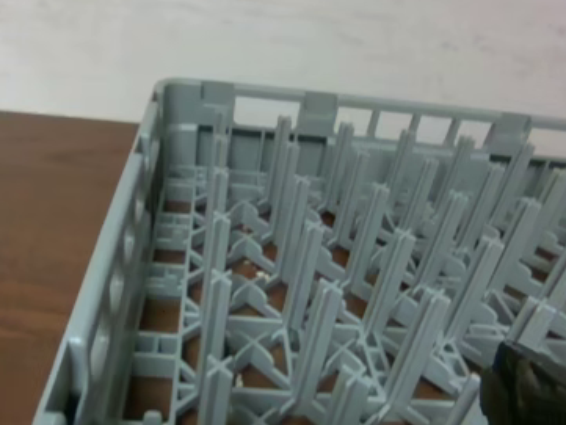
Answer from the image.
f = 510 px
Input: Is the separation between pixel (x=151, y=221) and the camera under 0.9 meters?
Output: yes
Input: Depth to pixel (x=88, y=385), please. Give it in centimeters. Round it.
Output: 19 centimeters
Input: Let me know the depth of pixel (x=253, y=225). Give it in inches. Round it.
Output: 17 inches
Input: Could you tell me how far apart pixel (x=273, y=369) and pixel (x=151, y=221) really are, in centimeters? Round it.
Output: 14 centimeters
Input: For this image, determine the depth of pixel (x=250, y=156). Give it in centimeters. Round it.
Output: 49 centimeters
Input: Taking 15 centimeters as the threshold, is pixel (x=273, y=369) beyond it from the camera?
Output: yes
